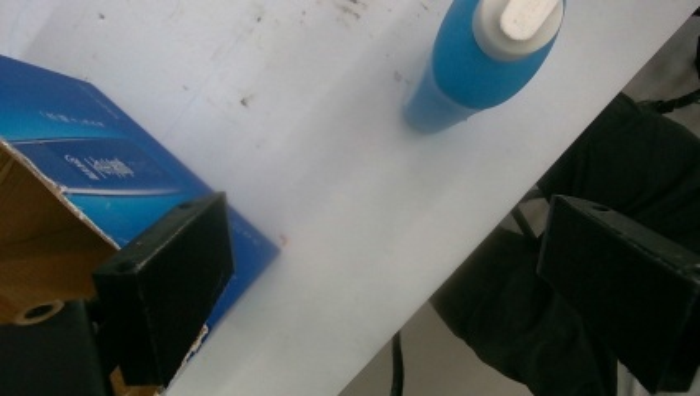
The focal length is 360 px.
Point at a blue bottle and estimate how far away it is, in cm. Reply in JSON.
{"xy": [494, 42], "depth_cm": 14.4}
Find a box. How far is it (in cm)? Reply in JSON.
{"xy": [93, 180], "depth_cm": 21.8}
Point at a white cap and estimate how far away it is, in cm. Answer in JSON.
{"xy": [515, 25], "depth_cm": 13.5}
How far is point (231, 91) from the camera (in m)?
0.335
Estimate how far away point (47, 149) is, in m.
0.209
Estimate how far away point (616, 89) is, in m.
0.321
